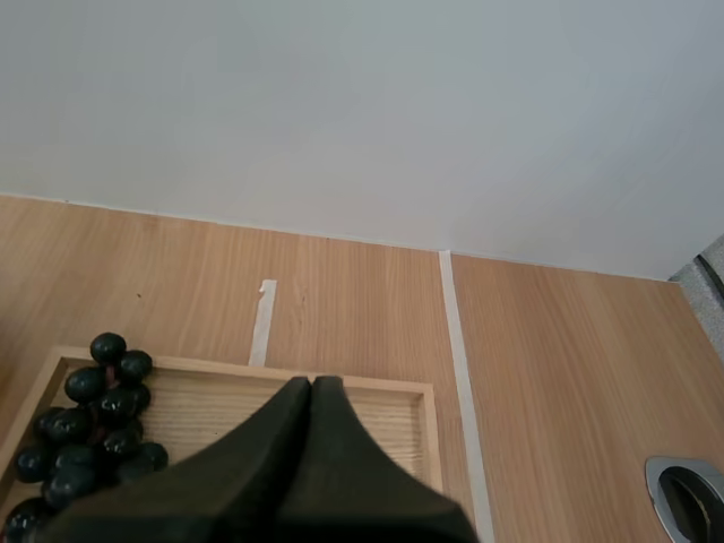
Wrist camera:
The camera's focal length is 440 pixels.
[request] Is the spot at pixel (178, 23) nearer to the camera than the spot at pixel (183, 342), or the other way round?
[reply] spot at pixel (178, 23)
